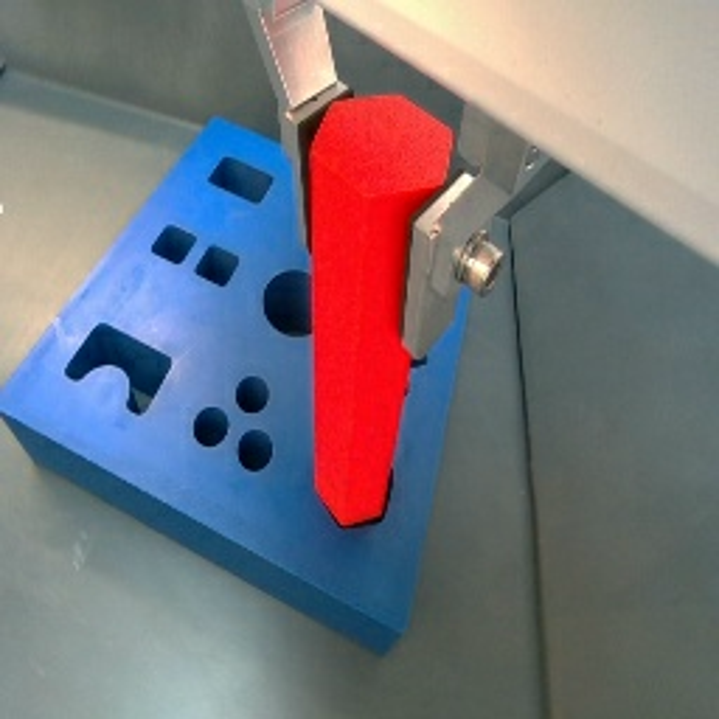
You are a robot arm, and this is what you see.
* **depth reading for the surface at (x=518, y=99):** 7.2cm
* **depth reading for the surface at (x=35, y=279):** 32.2cm
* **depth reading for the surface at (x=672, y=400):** 26.0cm
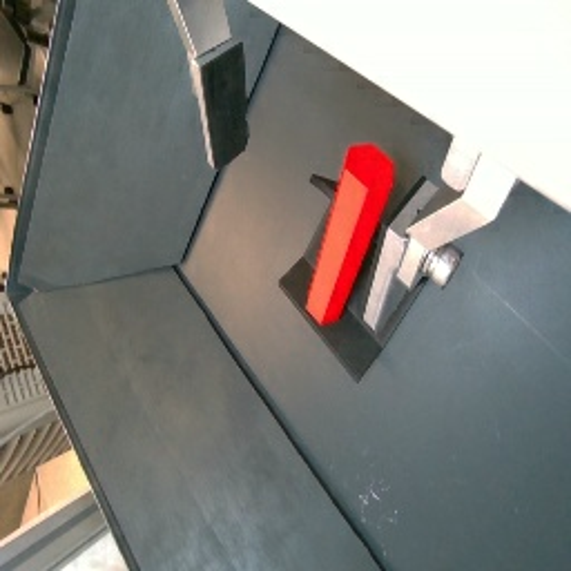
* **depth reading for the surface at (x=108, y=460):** 42.8cm
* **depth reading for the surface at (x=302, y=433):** 43.6cm
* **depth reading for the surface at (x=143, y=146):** 44.7cm
